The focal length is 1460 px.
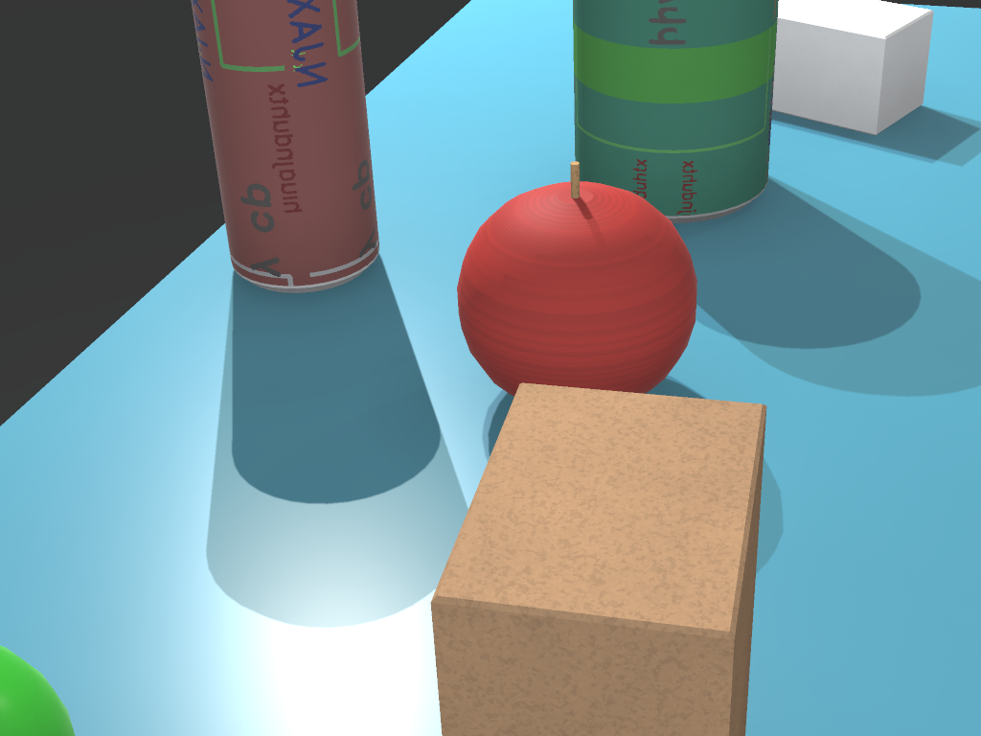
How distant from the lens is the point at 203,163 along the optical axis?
2.327m

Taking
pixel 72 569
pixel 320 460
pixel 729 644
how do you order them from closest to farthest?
pixel 729 644 → pixel 72 569 → pixel 320 460

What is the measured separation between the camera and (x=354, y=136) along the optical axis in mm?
486

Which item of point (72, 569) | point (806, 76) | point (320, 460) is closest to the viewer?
point (72, 569)

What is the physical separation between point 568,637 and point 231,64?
0.959 feet

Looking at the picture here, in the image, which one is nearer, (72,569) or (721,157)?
(72,569)

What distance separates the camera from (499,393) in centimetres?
44.5

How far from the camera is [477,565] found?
230 millimetres

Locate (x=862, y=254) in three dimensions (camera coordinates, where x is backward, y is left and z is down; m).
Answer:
(-0.512, -0.131, -0.040)

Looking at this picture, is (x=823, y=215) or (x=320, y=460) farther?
(x=823, y=215)

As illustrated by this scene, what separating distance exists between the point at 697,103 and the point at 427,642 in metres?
0.242

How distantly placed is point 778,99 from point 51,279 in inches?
61.44

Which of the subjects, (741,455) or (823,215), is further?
(823,215)

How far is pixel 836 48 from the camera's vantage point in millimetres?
595

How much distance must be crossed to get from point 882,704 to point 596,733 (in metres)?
0.121

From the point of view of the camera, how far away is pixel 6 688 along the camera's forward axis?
273 mm

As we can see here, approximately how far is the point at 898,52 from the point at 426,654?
0.361 meters

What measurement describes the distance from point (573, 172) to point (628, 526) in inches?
7.36

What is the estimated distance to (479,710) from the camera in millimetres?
234

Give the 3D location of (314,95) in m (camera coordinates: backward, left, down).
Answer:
(-0.468, 0.056, -0.087)

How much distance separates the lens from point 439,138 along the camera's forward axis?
2.032 ft

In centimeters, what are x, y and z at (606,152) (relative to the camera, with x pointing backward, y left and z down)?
(-53.3, -4.3, -7.9)

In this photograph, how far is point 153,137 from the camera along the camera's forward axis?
7.971 ft
